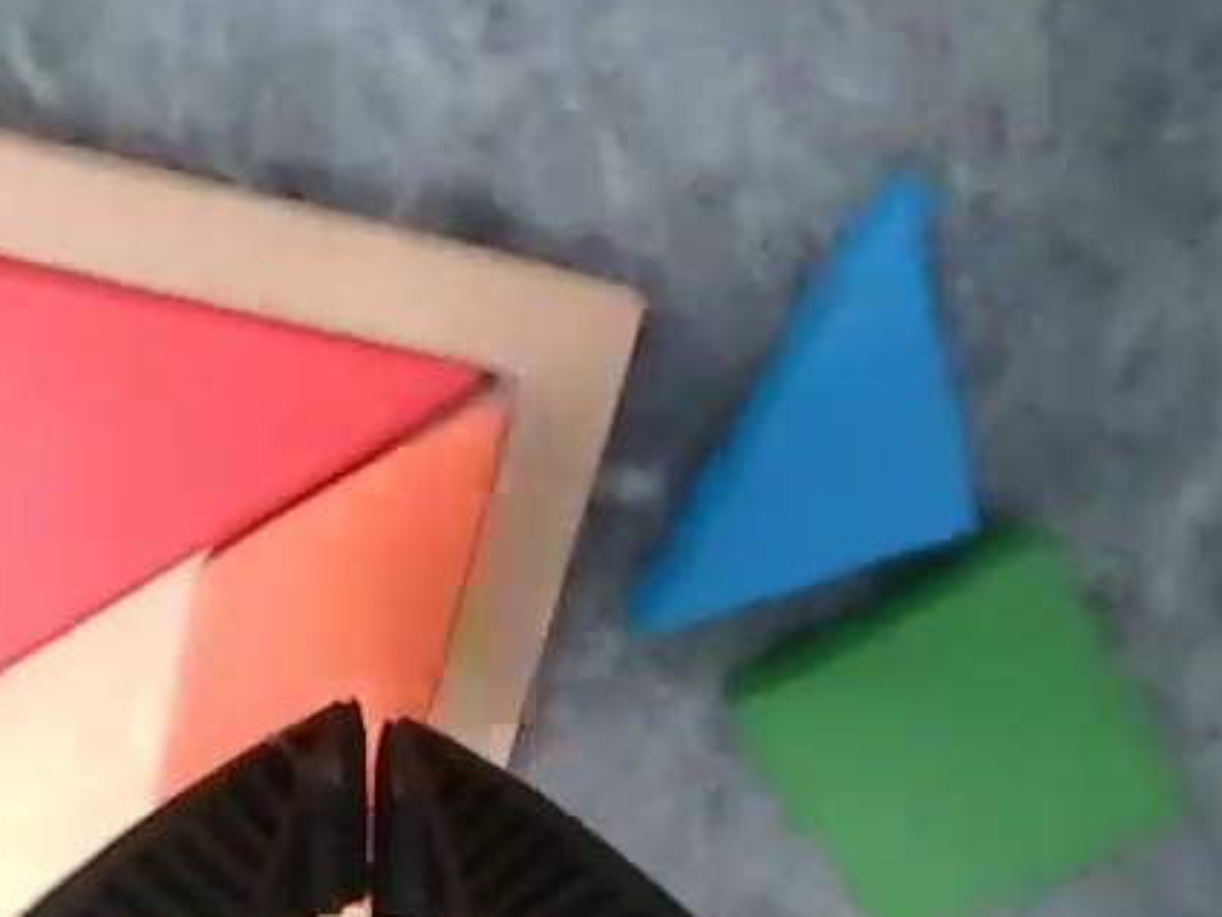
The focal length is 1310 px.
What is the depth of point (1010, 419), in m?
0.127
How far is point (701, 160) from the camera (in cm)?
12.0
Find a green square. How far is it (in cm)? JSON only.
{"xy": [955, 728], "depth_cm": 13.4}
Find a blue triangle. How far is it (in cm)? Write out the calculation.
Pixel: (834, 442)
Edge pixels: (754, 391), (978, 522)
Apparent size = sqrt((978 - 754)**2 + (522 - 391)**2) = 259 px
Real size ~ 2.4 cm
Depth = focal length * real size / apparent size = 1310 * 2.4 / 259 = 12.1 cm
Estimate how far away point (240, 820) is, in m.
0.105
